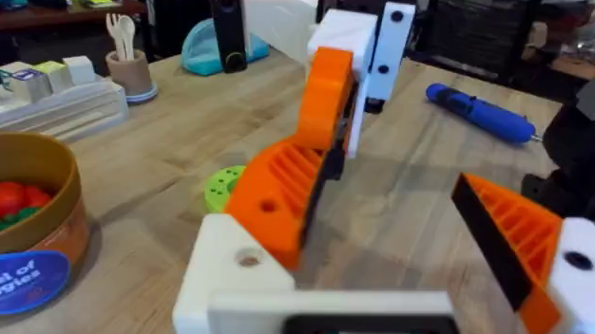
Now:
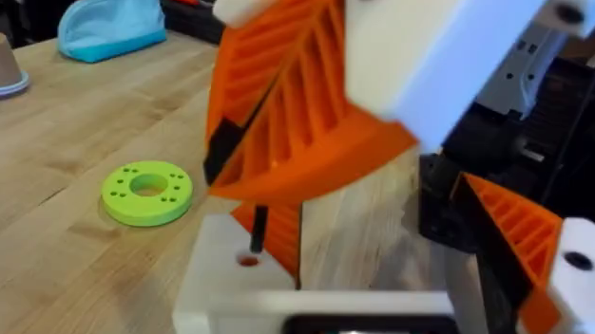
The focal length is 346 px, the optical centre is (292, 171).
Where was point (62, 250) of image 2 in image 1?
[171, 233]
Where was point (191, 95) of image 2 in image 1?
[287, 106]
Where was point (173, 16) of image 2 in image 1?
hidden
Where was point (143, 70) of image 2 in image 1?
[247, 83]
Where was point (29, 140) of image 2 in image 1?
[154, 140]
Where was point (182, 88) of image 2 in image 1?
[280, 100]
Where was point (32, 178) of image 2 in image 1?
[154, 171]
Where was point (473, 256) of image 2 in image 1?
hidden
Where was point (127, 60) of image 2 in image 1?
[234, 73]
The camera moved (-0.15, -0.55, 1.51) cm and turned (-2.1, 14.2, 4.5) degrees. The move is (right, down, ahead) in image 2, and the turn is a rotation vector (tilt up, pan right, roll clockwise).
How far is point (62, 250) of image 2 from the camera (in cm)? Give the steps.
Match in image 1: (171, 233)
Lens distortion: small
With the camera's turn undone = (171, 233) rotated by (2.1, -14.2, -4.5) degrees = (70, 241)
Parallax in y = 241 - 250 = -9 px, too small to triangulate
Estimated depth ≈ 30.7 cm
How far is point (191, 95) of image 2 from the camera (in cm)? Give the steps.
Match in image 1: (287, 106)
Lens distortion: small
With the camera's turn undone = (287, 106) rotated by (2.1, -14.2, -4.5) degrees = (193, 94)
Parallax in x = 193 - 191 = 2 px, too small to triangulate
Estimated depth ≈ 57.7 cm
